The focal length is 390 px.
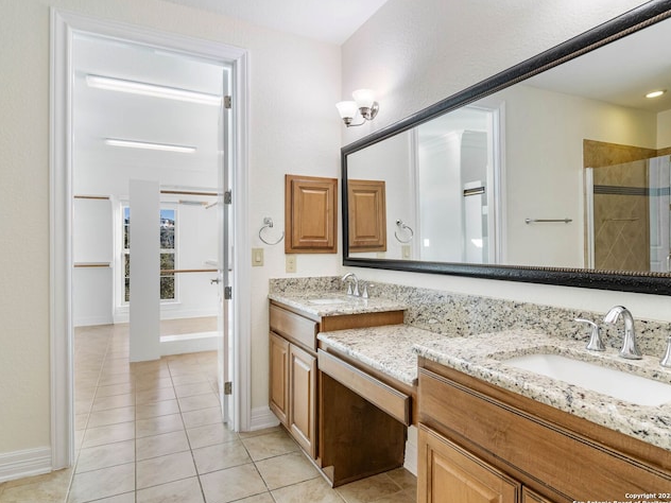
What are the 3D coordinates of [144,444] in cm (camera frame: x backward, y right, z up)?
(-241, -117, -118)

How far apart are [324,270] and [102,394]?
2.12 m

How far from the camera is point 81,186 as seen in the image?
18.9 feet

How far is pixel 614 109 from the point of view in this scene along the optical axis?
1.27 metres

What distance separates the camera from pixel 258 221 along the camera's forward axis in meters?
2.64

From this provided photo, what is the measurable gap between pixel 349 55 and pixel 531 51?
1.58m

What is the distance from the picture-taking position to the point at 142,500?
6.12 ft

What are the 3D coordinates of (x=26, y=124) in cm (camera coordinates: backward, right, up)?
(-208, -163, 67)

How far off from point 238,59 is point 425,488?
2584mm

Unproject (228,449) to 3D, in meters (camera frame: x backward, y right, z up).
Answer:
(-2.34, -0.64, -1.18)

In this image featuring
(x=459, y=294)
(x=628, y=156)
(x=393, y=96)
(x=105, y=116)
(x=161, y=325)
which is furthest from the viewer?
(x=161, y=325)

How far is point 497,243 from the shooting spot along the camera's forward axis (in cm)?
165

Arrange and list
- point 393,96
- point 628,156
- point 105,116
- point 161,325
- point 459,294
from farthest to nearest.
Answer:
point 161,325 → point 105,116 → point 393,96 → point 459,294 → point 628,156

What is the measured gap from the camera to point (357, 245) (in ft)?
8.78

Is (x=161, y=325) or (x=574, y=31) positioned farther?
(x=161, y=325)

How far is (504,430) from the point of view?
37.5 inches

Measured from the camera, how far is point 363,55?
104 inches

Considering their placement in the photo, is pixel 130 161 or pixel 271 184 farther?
pixel 130 161

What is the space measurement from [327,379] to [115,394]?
223 cm

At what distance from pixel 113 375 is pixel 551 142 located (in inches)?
156

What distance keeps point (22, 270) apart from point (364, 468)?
82.0 inches

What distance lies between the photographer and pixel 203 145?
18.3 feet

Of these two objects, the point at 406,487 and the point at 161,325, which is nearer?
the point at 406,487
